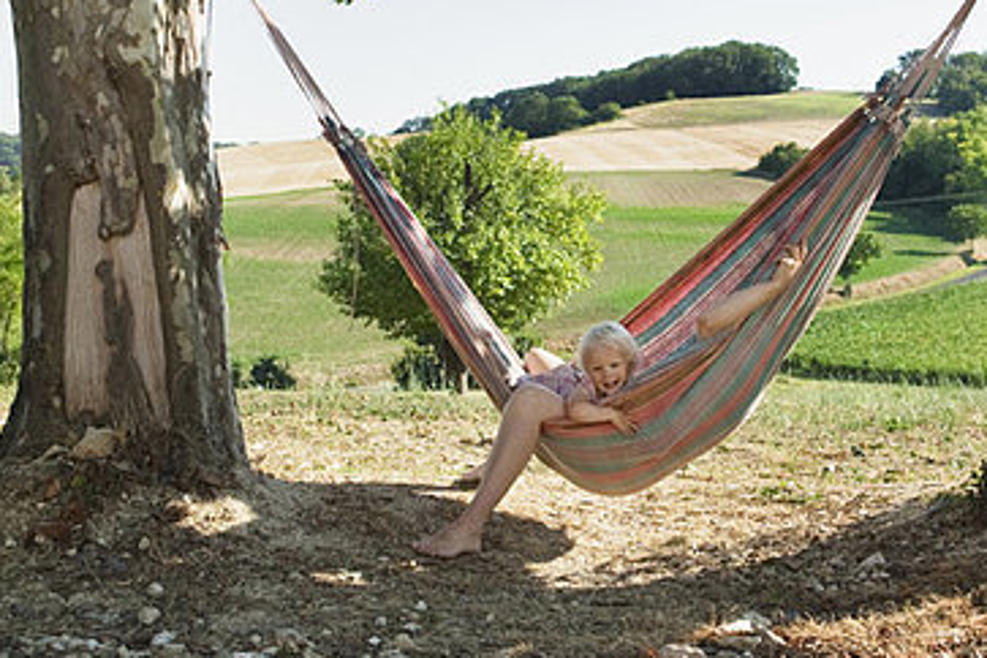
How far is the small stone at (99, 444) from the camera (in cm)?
303.7
